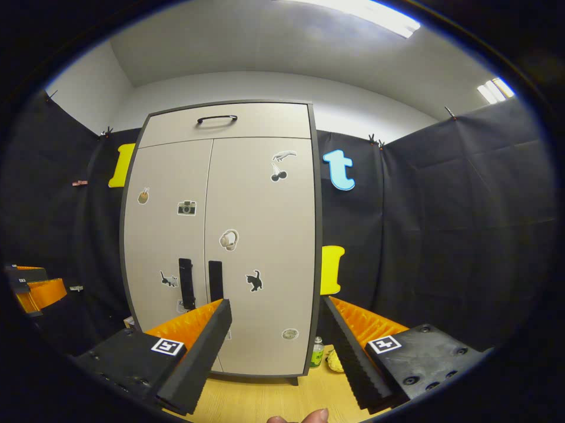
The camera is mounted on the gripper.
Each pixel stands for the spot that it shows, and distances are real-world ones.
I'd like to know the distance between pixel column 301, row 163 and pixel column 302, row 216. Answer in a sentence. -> The actual distance between pixel column 301, row 163 and pixel column 302, row 216 is close to 15.0 cm.
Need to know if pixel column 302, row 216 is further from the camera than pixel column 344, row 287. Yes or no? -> No.
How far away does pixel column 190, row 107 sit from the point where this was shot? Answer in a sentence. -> Measured from the camera, pixel column 190, row 107 is 42.5 cm away.
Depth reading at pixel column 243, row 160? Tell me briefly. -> The camera depth at pixel column 243, row 160 is 42.7 cm.
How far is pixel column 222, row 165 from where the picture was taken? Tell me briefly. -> The depth of pixel column 222, row 165 is 42.3 cm.
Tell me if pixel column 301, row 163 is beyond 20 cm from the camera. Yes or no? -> Yes.
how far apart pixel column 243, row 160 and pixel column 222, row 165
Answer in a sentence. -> The Euclidean distance from pixel column 243, row 160 to pixel column 222, row 165 measures 5.6 cm.
